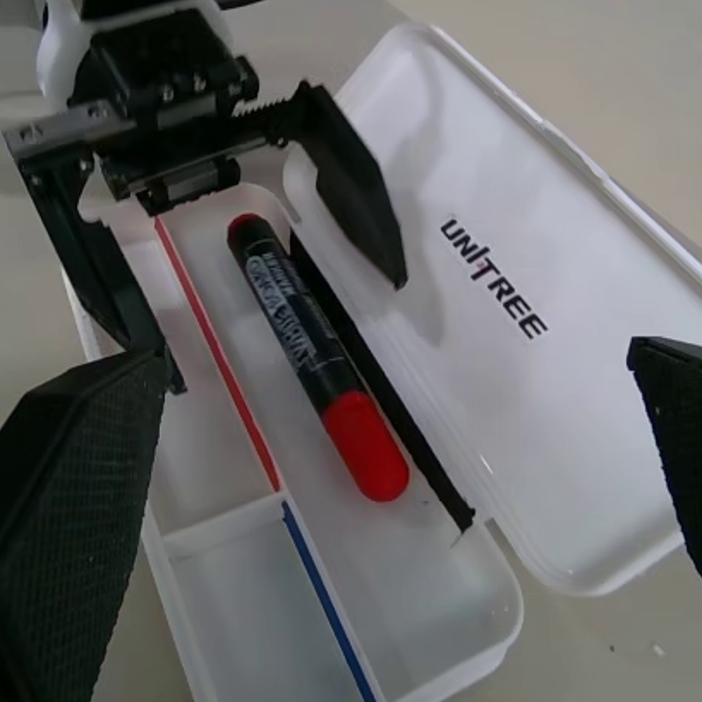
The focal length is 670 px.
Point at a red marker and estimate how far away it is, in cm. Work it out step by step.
Location: (351, 419)
Opposite edges: (294, 369), (341, 344)
Size in pixels = sqrt((341 - 294)^2 + (369 - 344)^2) = 53 px
True size ≈ 1.8 cm
Distance from the camera = focal length * true size / size in pixels = 670 * 1.8 / 53 = 22.8 cm
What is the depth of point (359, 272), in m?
0.246
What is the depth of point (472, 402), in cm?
21.0
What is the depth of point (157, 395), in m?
0.098
